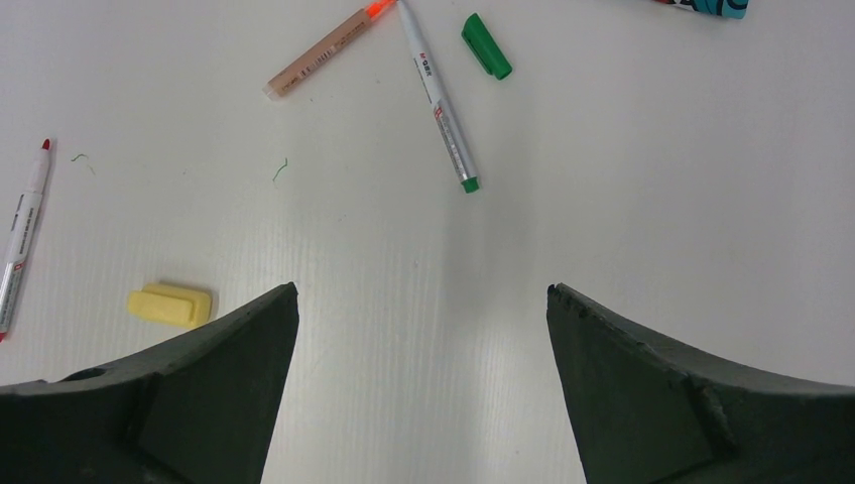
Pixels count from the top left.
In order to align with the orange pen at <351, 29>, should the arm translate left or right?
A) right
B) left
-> B) left
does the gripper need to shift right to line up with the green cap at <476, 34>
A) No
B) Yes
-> B) Yes
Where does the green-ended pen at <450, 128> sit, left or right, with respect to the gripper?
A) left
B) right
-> B) right
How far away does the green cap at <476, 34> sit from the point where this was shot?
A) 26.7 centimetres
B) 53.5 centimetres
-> A) 26.7 centimetres
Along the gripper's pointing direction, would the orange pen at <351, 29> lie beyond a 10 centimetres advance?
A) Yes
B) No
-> A) Yes
